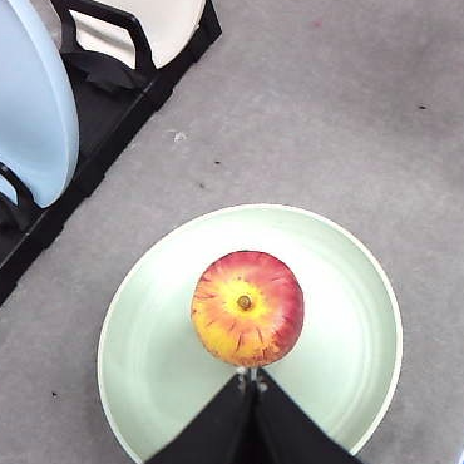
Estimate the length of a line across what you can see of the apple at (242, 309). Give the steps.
Physical size ≈ 6.6 cm
Opposite edges: (192, 309), (302, 309)
Size in the image = 302 - 192 = 110 px
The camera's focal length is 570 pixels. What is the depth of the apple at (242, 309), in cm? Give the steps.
Depth = focal length * physical size / size in the image = 570 * 6.6 / 110 = 34.2 cm
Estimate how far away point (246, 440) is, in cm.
10.9
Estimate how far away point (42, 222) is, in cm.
45.8
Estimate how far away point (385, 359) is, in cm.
36.3
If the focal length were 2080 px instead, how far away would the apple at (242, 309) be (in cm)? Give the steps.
Depth = focal length * physical size / size in the image = 2080 * 6.6 / 110 = 124.8 cm
